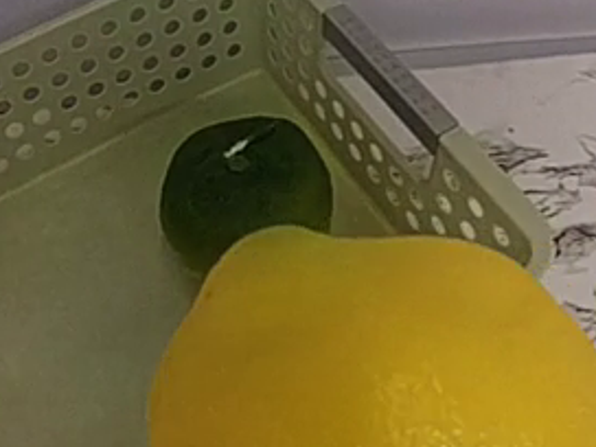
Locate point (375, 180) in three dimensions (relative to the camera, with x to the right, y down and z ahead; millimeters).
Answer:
(35, -19, 331)

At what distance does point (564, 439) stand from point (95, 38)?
301mm

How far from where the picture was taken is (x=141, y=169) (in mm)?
365

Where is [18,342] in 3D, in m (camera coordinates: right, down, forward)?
(-0.127, 0.056, 0.320)

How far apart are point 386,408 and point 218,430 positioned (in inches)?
0.68

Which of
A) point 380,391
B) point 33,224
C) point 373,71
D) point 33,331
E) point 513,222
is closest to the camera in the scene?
point 380,391

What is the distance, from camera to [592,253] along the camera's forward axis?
13.02 inches

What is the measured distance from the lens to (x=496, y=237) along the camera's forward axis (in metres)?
0.26

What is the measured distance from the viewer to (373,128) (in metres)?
0.31

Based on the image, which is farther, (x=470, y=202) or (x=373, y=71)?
(x=373, y=71)

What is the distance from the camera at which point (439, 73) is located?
39.2 centimetres

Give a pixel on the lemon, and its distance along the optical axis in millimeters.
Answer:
(393,443), 66 millimeters

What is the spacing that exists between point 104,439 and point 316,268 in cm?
24.6

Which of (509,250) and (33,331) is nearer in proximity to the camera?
(509,250)

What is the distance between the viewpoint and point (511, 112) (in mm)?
376

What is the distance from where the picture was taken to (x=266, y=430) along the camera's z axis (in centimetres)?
6.9

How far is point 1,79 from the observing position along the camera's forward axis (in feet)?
1.02

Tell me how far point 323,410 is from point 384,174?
10.12 inches
